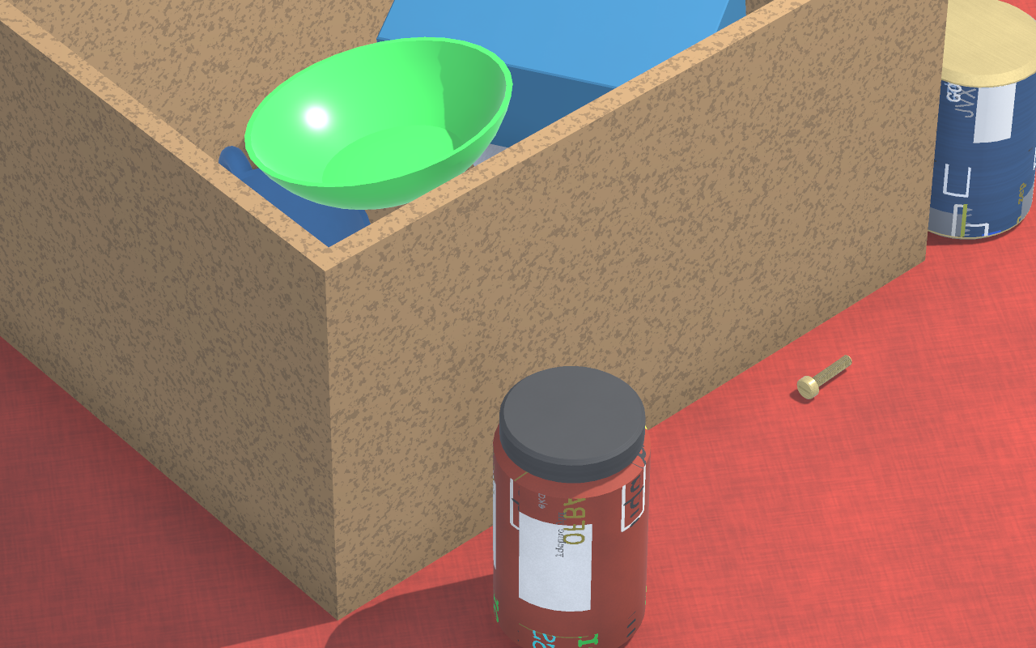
What is the distance between the bolt at (813,383) and the jar at (571,510), measured point to point? Use a full sentence.
The straight-line distance between the bolt at (813,383) and the jar at (571,510) is 0.8 feet.
Determine the distance from the can at (985,121) to the bowl at (380,121). Use a full sentence.
Taking depth into account, the can at (985,121) and the bowl at (380,121) are 1.1 feet apart.
Work out how far the can at (985,121) is from the camera's viewpoint. Use a full sentence.
Along the camera's viewing axis, the can at (985,121) is 7.1 feet out.
How far off is the bowl at (380,121) from whoever took this picture? Use a full sentence.
Along the camera's viewing axis, the bowl at (380,121) is 6.7 feet out.
For this image, determine the depth of the jar at (571,510). Use a full sentence.
Relative to the camera, the jar at (571,510) sits at a depth of 6.3 feet.
The bolt at (813,383) is how far from the camera? Use a full sentence.
The camera sees the bolt at (813,383) at a depth of 6.9 feet.
What's the camera's distance to pixel (877,624)? Use a full sentence.
The z-distance from the camera to pixel (877,624) is 6.6 feet.
Estimate how far from the lens pixel (353,455) is. Use a full sentence.
By my estimate, pixel (353,455) is 6.4 feet from the camera.
